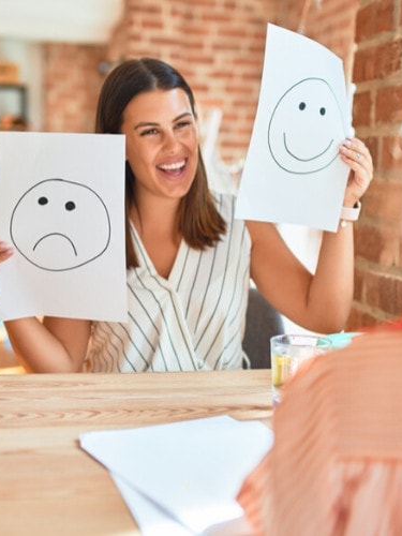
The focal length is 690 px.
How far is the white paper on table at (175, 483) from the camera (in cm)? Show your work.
Endpoints: (85, 451), (270, 428)
True span: about 21.4 cm
Span in pixels = sqrt((270 - 85)^2 + (451 - 428)^2) = 186 px
Depth = focal length * true span / span in pixels = 690 * 21.4 / 186 = 79.4 cm
